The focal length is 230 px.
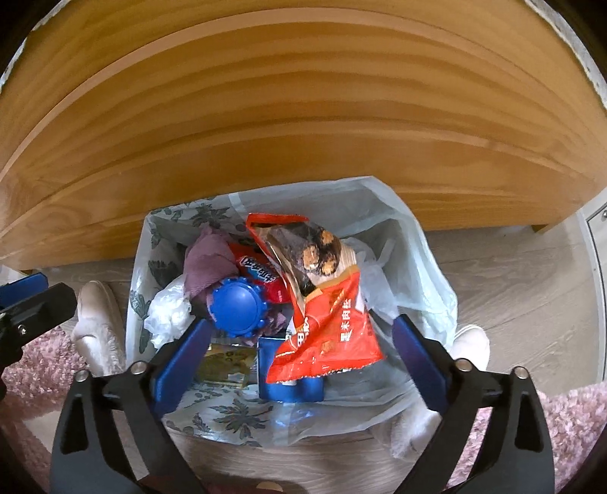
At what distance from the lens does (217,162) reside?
0.160 m

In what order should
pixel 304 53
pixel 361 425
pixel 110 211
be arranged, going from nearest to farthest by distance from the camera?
pixel 304 53 < pixel 361 425 < pixel 110 211

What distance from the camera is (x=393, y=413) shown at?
0.431ft

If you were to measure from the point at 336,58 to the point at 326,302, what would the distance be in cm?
15.3

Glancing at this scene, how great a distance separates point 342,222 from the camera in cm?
22.9

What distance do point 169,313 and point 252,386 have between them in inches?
4.71

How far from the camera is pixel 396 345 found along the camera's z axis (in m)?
0.104

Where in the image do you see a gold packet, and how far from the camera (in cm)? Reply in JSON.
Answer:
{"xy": [228, 361], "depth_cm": 19.6}

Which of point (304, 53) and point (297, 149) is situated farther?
point (297, 149)

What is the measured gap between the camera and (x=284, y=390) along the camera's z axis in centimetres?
18.0

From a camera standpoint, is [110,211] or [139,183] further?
[110,211]

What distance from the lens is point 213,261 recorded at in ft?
0.688

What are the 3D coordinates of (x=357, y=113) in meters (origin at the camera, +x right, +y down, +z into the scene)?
(0.036, -0.088, 0.127)

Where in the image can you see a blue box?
[288, 384]

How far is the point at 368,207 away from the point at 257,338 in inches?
6.08

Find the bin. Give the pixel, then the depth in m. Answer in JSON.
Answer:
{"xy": [414, 274], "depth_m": 0.172}

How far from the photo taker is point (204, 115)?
0.385ft

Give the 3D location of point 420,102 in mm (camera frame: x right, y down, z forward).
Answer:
(77, -96, 114)

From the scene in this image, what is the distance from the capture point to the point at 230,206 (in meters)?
0.206

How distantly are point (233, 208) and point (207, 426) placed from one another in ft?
0.635
